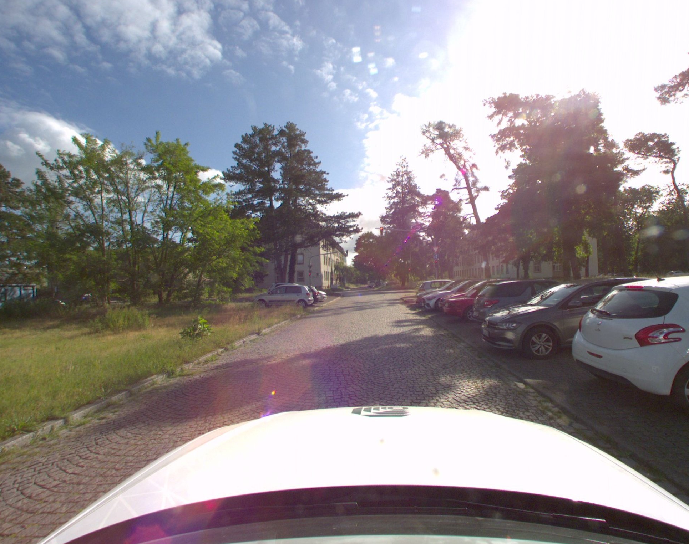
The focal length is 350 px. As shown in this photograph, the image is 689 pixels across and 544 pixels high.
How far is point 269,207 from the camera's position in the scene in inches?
1680

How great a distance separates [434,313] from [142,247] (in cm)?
1483

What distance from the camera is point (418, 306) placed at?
20392 millimetres

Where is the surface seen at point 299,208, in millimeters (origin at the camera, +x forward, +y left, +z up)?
(45367, 5550, 8048)

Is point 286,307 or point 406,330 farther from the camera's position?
point 286,307

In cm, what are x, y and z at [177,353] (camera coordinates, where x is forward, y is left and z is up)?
(782, 355, -173)

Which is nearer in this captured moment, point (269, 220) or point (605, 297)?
point (605, 297)

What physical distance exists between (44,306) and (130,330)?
30.6ft

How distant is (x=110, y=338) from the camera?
11379 millimetres

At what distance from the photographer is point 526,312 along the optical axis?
640cm

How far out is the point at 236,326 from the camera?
1144cm

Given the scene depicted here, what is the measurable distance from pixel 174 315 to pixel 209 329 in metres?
9.20

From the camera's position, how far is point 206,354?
817 cm

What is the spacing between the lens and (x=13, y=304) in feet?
57.4

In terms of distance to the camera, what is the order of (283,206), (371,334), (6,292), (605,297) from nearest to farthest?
(605,297), (371,334), (6,292), (283,206)

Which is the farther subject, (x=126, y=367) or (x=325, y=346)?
(x=325, y=346)

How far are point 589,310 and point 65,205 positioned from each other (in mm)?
24180

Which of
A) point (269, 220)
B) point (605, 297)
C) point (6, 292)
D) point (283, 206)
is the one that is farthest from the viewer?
point (283, 206)

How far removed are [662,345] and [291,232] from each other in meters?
37.6

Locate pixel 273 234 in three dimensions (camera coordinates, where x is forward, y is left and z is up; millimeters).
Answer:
(39129, 7676, 4071)

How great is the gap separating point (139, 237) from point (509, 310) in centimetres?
1827

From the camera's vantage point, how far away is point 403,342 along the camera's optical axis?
8.59 meters

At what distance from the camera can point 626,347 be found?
3.72 metres
